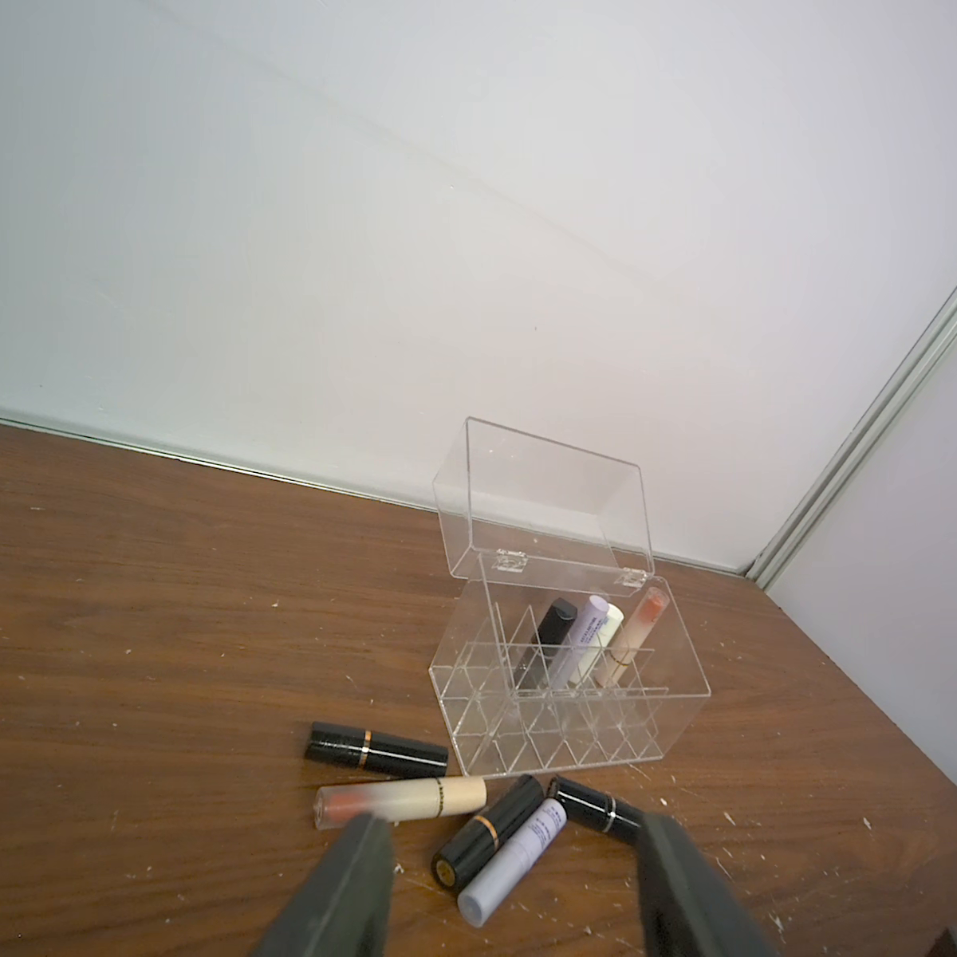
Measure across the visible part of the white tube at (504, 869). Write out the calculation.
Real size ≈ 8.1 cm
Edges: (464, 918), (559, 805)
Size in the image = sqrt((559 - 464)^2 + (918 - 805)^2) = 148 px
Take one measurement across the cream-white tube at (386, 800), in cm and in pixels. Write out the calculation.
Real size ≈ 9.5 cm
Edges: (314, 809), (485, 790)
Size in the image = sqrt((485 - 314)^2 + (809 - 790)^2) = 172 px
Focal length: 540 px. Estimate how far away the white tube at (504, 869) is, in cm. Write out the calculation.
Distance = focal length * real size / size in the image = 540 * 8.1 / 148 = 29.6 cm
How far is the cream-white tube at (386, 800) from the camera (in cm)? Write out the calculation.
Distance = focal length * real size / size in the image = 540 * 9.5 / 172 = 29.8 cm
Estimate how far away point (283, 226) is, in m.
0.44
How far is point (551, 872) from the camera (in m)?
0.31
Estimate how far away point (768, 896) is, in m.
0.36
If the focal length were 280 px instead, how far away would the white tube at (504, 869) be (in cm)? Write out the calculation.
Distance = focal length * real size / size in the image = 280 * 8.1 / 148 = 15.3 cm
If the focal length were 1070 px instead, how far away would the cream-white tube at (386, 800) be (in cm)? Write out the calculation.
Distance = focal length * real size / size in the image = 1070 * 9.5 / 172 = 59.1 cm
